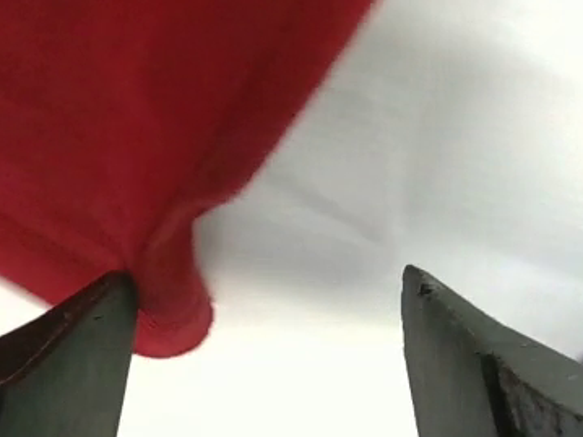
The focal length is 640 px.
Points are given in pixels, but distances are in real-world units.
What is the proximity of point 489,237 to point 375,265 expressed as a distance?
0.029 metres

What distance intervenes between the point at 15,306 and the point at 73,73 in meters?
0.106

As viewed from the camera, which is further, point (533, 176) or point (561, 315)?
point (561, 315)

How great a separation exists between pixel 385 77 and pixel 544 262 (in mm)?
68

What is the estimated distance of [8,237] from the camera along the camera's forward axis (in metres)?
0.164

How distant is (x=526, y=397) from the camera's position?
7.9cm

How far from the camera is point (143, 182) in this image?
0.139m

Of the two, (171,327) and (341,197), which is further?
(171,327)

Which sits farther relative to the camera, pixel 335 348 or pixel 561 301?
pixel 335 348

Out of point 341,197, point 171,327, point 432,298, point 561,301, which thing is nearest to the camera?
point 432,298

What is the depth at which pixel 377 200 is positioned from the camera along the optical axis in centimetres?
14.6

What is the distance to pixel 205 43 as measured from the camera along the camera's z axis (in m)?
0.113

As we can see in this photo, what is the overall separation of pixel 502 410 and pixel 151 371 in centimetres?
16.3

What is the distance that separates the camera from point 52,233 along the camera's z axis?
0.160 m

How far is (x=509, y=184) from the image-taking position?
0.137 meters

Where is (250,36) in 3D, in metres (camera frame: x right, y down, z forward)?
(-0.007, -0.032, 0.112)

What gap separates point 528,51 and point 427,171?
3.4 cm

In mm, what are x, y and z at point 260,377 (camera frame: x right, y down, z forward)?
(-11, 55, 221)

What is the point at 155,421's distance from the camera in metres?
0.263

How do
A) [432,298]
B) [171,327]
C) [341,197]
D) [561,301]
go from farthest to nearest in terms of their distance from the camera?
[171,327], [561,301], [341,197], [432,298]

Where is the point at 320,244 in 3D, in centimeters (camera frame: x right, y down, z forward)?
(0.7, 0.6, 16.0)

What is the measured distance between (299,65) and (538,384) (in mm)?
67

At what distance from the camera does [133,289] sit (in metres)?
0.150
